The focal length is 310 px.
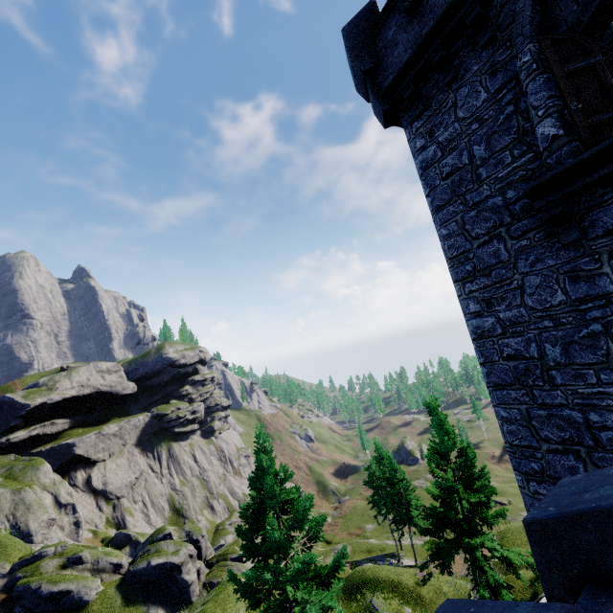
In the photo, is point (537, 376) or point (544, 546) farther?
point (537, 376)

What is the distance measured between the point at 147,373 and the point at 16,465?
92.9 ft

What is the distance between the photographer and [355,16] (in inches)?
379

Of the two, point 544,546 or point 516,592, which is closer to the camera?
point 544,546

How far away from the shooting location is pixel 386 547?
47938mm

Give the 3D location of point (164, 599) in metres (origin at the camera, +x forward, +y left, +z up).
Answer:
(27.33, 12.68, -26.09)

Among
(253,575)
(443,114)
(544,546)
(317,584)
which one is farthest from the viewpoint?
(317,584)

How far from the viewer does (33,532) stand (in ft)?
128

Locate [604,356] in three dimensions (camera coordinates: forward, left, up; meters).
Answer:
(5.85, -5.69, -0.96)

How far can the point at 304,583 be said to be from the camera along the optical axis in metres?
11.4

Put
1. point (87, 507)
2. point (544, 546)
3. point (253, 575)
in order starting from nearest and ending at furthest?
point (544, 546) < point (253, 575) < point (87, 507)

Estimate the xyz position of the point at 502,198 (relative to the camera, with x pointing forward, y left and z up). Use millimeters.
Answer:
(7117, -4548, 2502)

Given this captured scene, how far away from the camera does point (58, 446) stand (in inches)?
2080

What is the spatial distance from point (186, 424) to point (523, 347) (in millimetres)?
78922

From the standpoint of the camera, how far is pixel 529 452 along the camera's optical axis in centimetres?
726

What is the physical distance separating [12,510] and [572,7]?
63628mm

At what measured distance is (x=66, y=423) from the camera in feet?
188

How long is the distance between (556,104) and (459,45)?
10.5 ft

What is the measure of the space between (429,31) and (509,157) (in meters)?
3.90

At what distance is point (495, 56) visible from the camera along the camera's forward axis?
689 cm

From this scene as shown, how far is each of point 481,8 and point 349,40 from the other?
13.6ft

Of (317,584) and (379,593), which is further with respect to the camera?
(379,593)

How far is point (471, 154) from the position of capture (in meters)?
7.62
